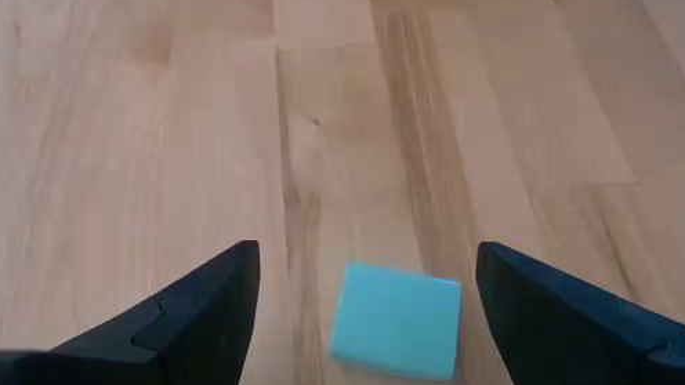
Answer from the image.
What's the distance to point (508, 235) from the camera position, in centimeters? about 16.7 centimeters
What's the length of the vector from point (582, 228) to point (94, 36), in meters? about 0.222 meters
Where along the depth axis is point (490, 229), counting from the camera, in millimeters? about 168 millimeters
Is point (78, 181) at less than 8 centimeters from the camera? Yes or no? no
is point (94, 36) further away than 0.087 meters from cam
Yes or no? yes
